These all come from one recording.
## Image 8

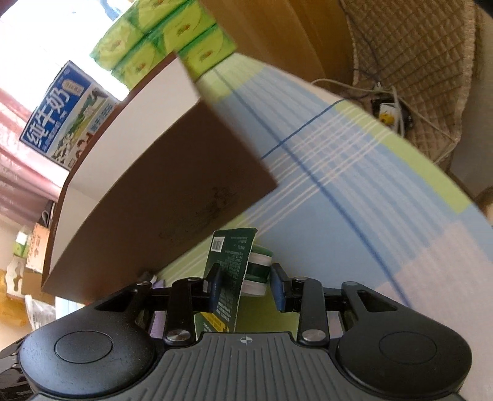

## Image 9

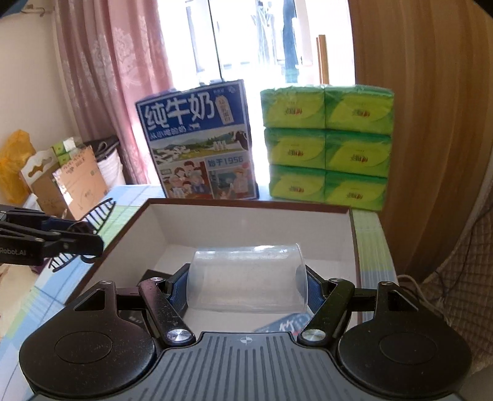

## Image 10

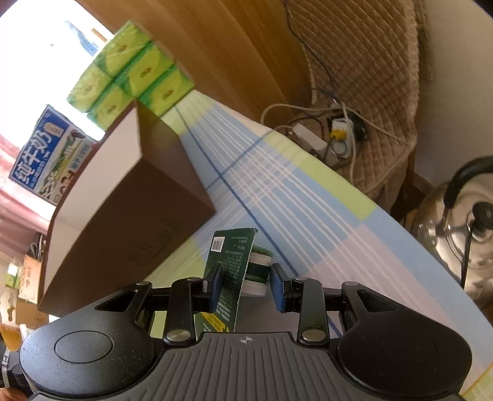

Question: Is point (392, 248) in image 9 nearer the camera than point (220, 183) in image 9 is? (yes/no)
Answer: no

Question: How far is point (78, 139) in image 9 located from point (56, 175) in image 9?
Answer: 402 millimeters

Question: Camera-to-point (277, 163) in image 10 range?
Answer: 268 millimeters

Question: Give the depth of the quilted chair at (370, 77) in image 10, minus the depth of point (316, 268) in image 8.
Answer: 306 millimeters

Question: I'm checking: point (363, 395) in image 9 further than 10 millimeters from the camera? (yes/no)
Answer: yes

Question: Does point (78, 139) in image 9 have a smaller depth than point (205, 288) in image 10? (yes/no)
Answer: no

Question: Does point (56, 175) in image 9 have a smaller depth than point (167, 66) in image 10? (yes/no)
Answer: no

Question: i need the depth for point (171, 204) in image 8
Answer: 192 millimeters

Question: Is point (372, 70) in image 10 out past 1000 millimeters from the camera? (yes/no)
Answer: no

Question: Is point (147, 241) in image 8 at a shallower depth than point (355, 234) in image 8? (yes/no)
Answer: no

